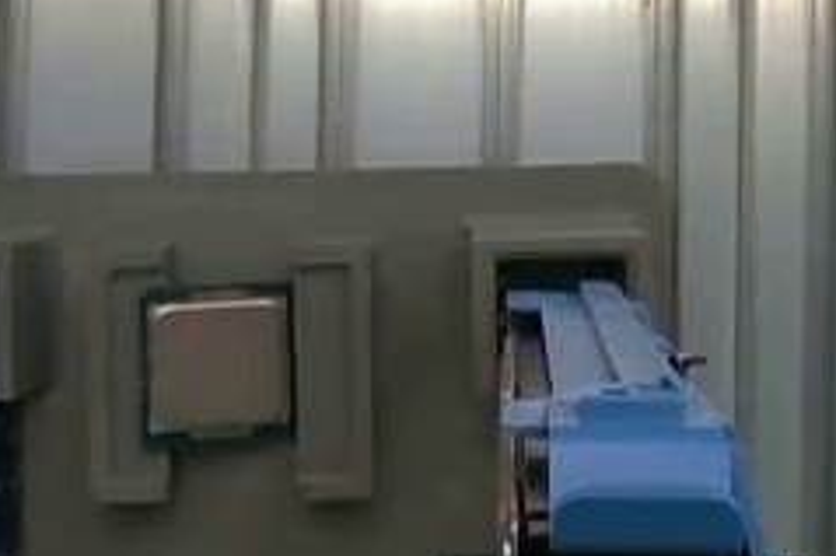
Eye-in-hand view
I'd like the distance from the camera to the small silver chip @ (x=215, y=354). Measure in centimeters. Answer in JSON. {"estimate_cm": 31.9}
What width must the gripper clear to close on the small silver chip @ (x=215, y=354) in centimeters? Answer in JSON. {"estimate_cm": 3.2}
